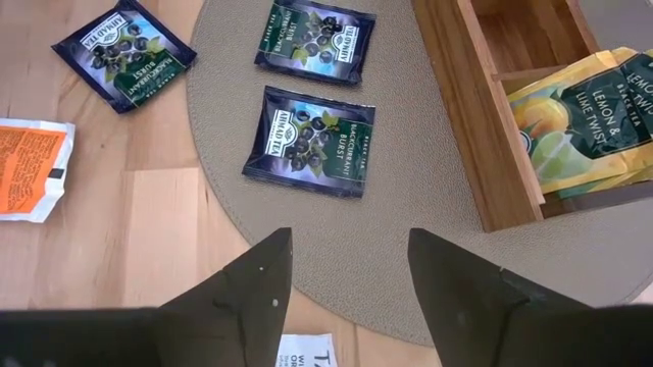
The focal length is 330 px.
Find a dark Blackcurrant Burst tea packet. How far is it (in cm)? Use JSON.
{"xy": [309, 156], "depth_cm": 21.3}
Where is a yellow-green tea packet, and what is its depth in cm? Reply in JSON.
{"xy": [586, 137], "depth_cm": 17.2}
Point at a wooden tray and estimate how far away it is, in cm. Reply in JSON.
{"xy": [500, 42], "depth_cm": 24.5}
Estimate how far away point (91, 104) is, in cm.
21.6
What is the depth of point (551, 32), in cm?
21.5
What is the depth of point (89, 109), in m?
0.215
